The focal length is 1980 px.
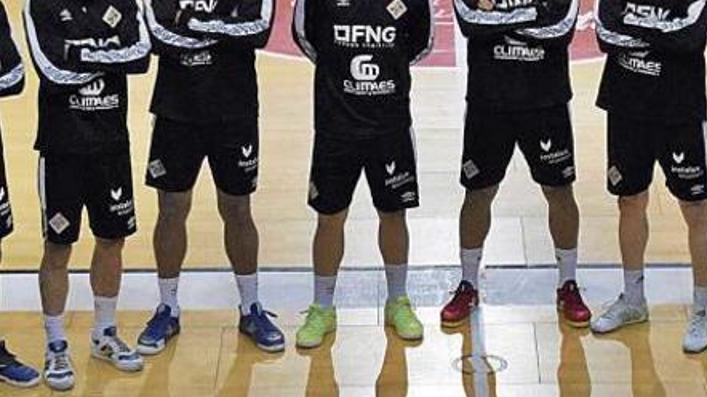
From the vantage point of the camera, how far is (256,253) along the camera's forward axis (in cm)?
842

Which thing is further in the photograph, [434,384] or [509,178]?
[509,178]

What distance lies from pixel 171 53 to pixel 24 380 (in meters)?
1.45

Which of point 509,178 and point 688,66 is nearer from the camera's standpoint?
point 688,66

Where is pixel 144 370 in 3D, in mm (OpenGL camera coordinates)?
(-863, -711, -8186)

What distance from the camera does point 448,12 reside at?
39.0 ft

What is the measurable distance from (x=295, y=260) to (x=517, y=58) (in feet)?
5.38

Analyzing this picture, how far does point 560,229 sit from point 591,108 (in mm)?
2322

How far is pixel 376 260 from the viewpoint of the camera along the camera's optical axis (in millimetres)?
9130

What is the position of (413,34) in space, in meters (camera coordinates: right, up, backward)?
(0.25, 0.67, -8.10)

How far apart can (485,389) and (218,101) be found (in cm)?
160

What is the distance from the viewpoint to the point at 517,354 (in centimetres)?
824

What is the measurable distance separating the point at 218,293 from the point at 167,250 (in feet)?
1.68

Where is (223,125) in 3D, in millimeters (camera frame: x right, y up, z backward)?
(-535, 299, -8126)

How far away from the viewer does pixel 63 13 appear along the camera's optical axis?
25.5ft

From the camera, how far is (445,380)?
26.4 ft

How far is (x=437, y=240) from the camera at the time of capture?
924 centimetres

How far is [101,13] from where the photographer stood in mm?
7801

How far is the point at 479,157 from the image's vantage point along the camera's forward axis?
8.34 metres

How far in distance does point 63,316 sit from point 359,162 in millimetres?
1379
